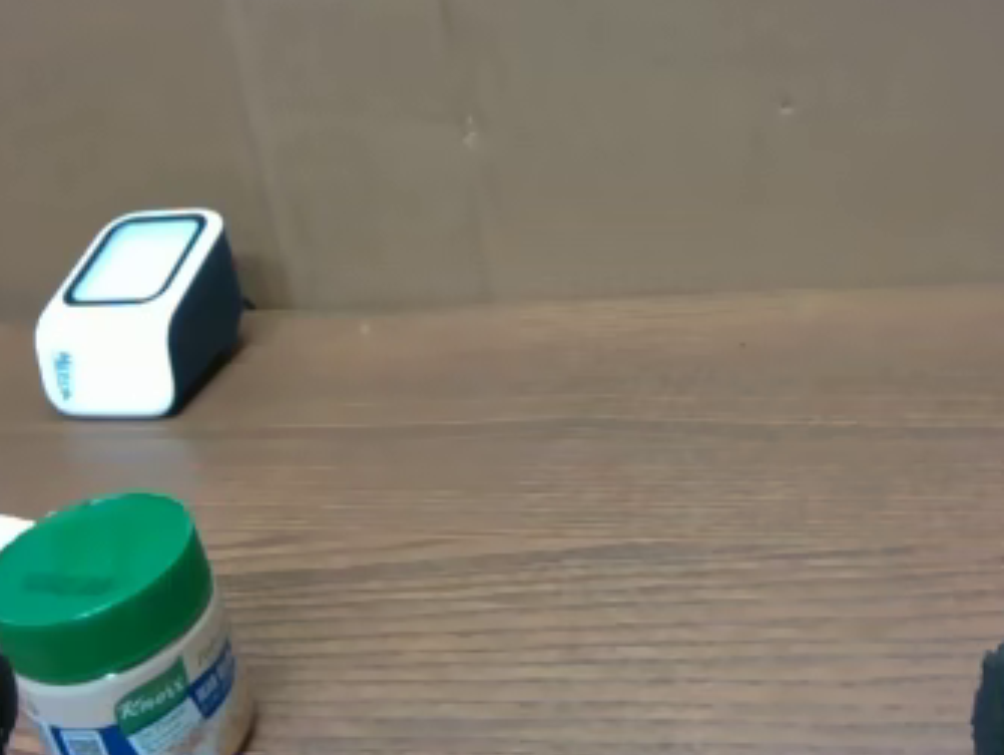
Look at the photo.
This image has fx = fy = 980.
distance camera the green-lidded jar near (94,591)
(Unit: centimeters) 29.0
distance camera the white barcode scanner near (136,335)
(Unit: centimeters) 55.6
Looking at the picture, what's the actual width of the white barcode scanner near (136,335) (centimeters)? 11.5
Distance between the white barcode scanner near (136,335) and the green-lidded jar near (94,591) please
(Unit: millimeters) 290
